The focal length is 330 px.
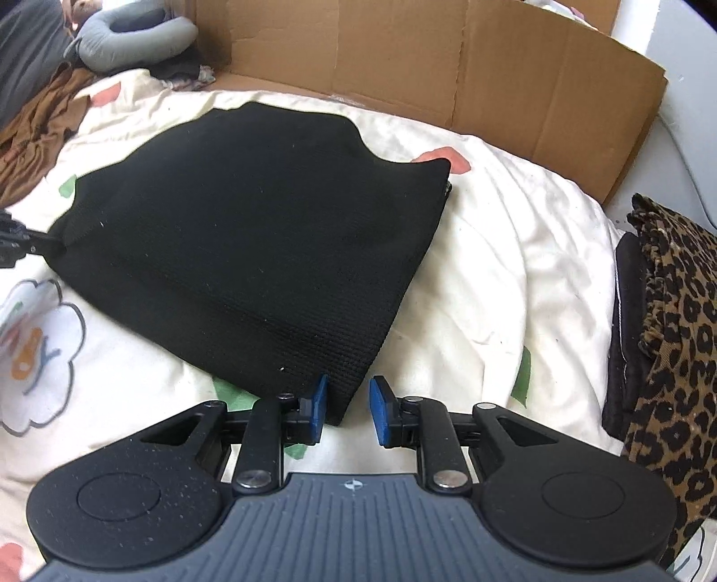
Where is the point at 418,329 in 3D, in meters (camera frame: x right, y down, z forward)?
(0.039, 0.014, 0.207)

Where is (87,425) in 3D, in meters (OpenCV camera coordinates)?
(-0.171, 0.075, 0.153)

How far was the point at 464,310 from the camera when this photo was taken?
8.63 inches

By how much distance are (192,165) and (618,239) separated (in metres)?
0.426

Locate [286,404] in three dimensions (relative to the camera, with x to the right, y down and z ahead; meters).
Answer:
(-0.020, 0.028, 0.094)

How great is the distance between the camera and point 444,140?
1.135 feet

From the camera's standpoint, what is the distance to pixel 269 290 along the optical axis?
0.592ft

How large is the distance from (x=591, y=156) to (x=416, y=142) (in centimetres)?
20.9

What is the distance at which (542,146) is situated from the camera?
1.055 ft

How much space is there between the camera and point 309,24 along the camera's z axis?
1.267ft

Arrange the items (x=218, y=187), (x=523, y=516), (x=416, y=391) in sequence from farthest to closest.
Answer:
(x=218, y=187)
(x=416, y=391)
(x=523, y=516)

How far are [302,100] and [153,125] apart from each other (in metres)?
0.218

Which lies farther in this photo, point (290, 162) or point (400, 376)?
point (290, 162)

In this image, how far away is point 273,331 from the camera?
0.155 metres

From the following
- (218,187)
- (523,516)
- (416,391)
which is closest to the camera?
(523,516)

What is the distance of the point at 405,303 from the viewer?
216 millimetres

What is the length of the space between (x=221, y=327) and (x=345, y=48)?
45.3 centimetres

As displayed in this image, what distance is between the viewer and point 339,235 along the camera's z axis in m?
0.206

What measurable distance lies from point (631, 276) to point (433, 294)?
188 millimetres

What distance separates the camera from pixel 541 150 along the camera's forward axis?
32.7 cm

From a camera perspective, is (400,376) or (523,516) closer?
(523,516)

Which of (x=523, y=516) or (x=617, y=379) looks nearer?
(x=523, y=516)

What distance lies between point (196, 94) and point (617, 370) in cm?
62.4
